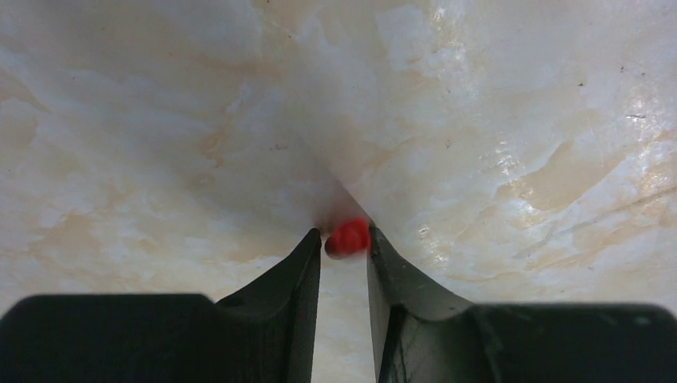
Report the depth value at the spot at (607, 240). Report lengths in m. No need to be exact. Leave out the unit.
0.15
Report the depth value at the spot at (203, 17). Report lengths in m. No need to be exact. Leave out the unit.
0.09
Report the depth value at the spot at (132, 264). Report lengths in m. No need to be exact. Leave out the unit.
0.17
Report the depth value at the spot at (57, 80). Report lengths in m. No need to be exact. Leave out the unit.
0.11
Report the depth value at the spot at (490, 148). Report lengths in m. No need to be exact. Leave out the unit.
0.12
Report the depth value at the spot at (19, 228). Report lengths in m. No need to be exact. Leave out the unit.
0.16
